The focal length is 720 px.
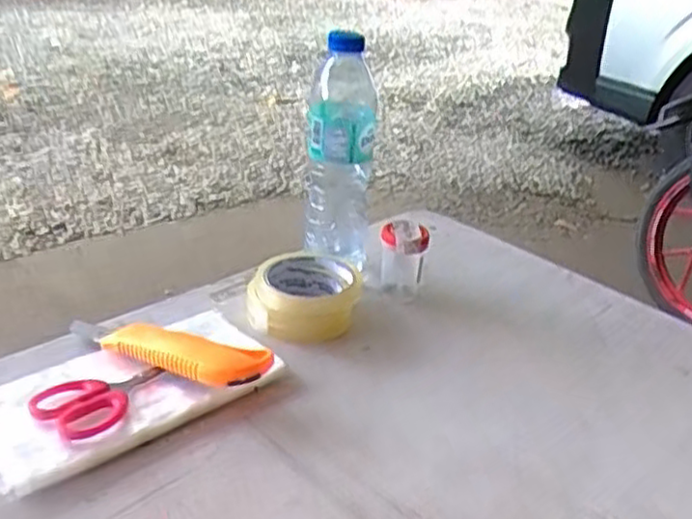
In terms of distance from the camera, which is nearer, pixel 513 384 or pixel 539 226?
pixel 513 384

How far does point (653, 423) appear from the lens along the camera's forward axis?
1.819 feet

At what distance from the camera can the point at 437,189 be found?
9.261 ft

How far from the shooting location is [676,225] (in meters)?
2.007

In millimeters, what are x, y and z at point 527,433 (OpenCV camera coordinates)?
(134, 128, 529)

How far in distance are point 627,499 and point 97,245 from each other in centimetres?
208.3

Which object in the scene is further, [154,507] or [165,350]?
[165,350]

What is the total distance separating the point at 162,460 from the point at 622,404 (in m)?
0.355

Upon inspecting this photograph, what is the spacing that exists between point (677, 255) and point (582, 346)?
5.125 feet

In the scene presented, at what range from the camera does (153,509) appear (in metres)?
0.438

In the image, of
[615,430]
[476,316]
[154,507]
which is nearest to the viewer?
[154,507]

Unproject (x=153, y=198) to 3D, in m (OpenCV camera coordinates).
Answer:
(-0.654, -0.209, 2.478)

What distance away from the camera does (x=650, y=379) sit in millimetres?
602

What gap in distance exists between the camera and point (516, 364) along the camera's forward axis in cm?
60.4

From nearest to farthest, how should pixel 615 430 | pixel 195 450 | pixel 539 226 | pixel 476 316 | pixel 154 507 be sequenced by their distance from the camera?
pixel 154 507 → pixel 195 450 → pixel 615 430 → pixel 476 316 → pixel 539 226

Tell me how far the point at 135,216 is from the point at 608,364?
1.995 meters

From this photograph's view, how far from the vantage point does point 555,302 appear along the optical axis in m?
0.717

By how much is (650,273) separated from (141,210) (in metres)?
1.602

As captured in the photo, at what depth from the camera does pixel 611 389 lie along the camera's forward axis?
58.9 cm

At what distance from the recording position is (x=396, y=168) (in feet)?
9.624

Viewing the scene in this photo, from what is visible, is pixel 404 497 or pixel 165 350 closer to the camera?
pixel 404 497

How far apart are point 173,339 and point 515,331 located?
1.002 ft

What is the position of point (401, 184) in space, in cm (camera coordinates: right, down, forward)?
(21.5, -29.2, 281.0)
